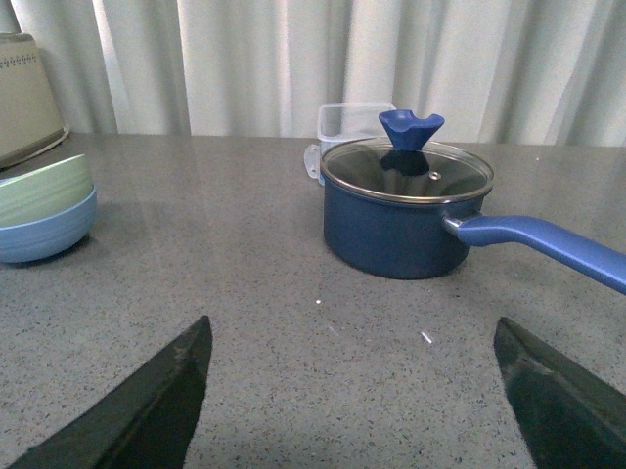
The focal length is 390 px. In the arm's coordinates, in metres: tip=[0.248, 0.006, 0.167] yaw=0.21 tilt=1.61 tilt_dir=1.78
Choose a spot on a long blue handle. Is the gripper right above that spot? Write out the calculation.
Long blue handle: at (590, 258)
Spot straight below the gripper: below the picture
Offset right in the picture ~ 0.163 m
Offset up in the picture ~ 0.129 m
Picture right, in the arm's axes = (cos(yaw), sin(yaw)) = (cos(0.21), sin(0.21)) = (0.978, 0.208)
Picture up, in the arm's axes = (-sin(yaw), cos(yaw)) = (-0.208, 0.978)
Move = offset right * picture right + offset up * picture up = 0.163 * (0.978, 0.208) + 0.129 * (-0.208, 0.978) = (0.133, 0.160) m
Goal = tip + move = (0.248, 0.006) + (0.133, 0.160) = (0.381, 0.166) m
Length of the move = sqrt(0.133**2 + 0.160**2) = 0.208 m
Lined up (within 0.02 m)? 0.208 >= 0.02, so no
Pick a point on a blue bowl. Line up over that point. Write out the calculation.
Blue bowl: at (37, 239)
Spot straight below the gripper: below the picture
Offset right in the picture ~ -0.271 m
Offset up in the picture ~ 0.243 m
Picture right, in the arm's axes = (cos(yaw), sin(yaw)) = (cos(0.21), sin(0.21)) = (0.978, 0.208)
Picture up, in the arm's axes = (-sin(yaw), cos(yaw)) = (-0.208, 0.978)
Move = offset right * picture right + offset up * picture up = -0.271 * (0.978, 0.208) + 0.243 * (-0.208, 0.978) = (-0.316, 0.181) m
Goal = tip + move = (0.248, 0.006) + (-0.316, 0.181) = (-0.068, 0.187) m
Length of the move = sqrt((-0.316)**2 + 0.181**2) = 0.364 m
Lined up before the move (within 0.02 m)? 0.364 >= 0.02, so no
